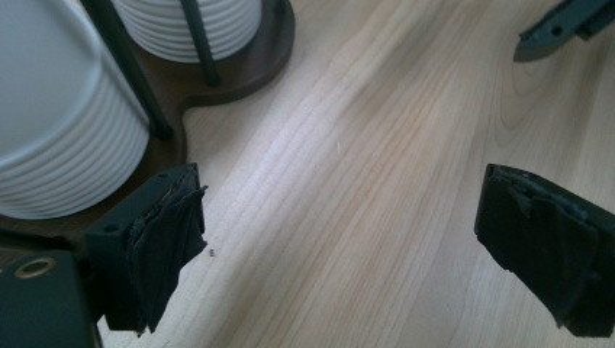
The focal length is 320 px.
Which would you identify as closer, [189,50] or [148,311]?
[148,311]

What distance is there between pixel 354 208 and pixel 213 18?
114mm

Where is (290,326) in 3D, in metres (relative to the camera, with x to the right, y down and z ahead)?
(-0.007, 0.066, 0.137)

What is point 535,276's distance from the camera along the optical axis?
77mm

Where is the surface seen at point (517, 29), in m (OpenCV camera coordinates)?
(0.151, -0.104, 0.225)

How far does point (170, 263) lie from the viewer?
0.08m

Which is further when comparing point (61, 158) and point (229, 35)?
point (229, 35)

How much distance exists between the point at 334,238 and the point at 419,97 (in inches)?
4.06

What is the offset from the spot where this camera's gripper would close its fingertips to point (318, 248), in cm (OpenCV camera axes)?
(-0.5, 3.4, 3.9)

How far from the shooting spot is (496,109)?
0.20 metres

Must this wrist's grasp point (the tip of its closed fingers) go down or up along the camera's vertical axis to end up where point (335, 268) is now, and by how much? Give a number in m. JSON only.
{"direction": "down", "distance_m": 0.043}

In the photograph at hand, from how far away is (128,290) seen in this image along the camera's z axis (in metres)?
0.06

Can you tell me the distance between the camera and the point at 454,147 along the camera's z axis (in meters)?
0.18

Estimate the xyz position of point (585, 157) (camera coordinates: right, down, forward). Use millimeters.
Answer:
(169, -10, 190)

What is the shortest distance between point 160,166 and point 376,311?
0.393 feet

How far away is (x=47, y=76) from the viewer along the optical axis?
0.291 feet

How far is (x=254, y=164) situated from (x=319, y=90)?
0.198 feet

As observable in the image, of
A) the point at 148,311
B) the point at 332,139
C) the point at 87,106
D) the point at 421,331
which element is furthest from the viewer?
the point at 332,139

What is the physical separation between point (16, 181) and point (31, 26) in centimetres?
4.9

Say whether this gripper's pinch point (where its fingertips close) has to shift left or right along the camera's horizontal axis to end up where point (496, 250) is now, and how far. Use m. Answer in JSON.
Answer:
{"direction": "right", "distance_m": 0.043}

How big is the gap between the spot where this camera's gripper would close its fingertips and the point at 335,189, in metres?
0.05

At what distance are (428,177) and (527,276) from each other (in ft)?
0.32

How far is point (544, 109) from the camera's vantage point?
200mm

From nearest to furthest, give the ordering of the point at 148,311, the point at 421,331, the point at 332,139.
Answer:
the point at 148,311
the point at 421,331
the point at 332,139

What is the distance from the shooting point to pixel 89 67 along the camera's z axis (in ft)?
0.34

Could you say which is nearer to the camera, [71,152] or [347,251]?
[71,152]

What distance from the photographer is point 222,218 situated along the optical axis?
151 millimetres
